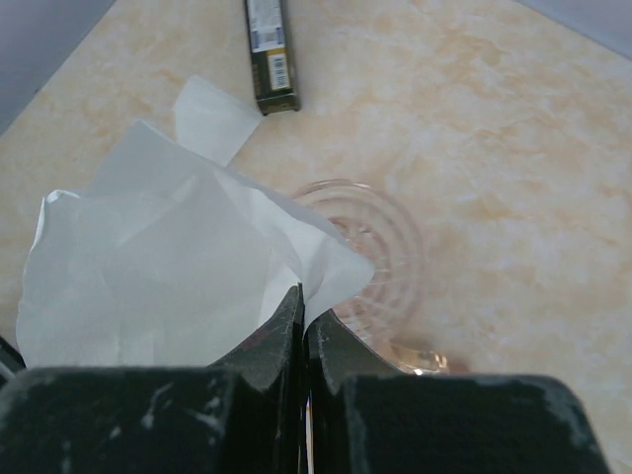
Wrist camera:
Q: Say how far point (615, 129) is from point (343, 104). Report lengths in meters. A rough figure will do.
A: 0.32
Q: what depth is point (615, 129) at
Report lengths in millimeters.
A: 440
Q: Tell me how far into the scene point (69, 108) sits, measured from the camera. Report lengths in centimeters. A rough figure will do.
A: 50
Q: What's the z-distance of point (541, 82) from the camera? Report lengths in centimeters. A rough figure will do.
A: 46
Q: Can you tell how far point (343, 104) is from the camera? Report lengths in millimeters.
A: 473
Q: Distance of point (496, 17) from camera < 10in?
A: no
